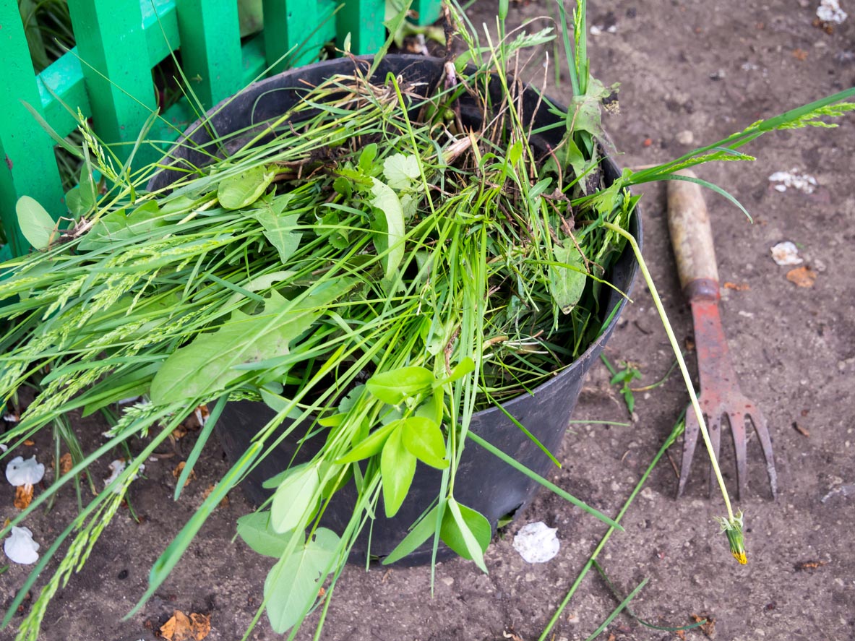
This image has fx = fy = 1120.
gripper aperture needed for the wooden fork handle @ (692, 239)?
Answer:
3.3cm
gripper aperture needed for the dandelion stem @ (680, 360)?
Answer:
0.3cm
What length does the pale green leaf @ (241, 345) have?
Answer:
12.3cm
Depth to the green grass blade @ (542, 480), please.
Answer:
59.2cm
